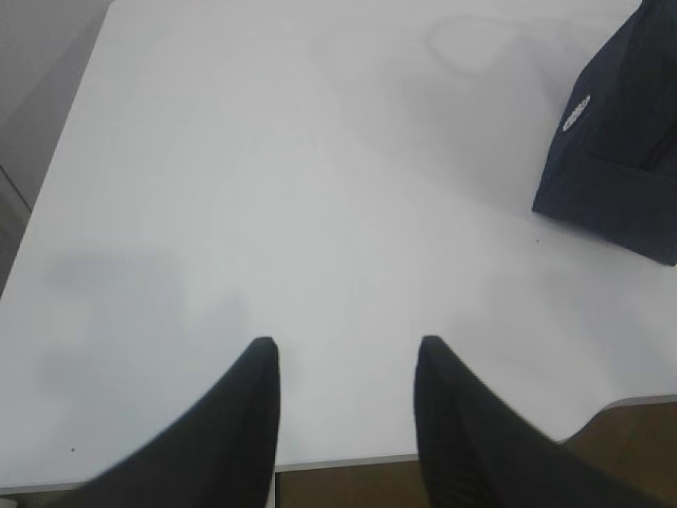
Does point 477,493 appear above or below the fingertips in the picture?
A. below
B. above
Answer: A. below
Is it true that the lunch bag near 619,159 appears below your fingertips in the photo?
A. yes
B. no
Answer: B. no
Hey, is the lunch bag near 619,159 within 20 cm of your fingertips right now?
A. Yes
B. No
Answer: B. No
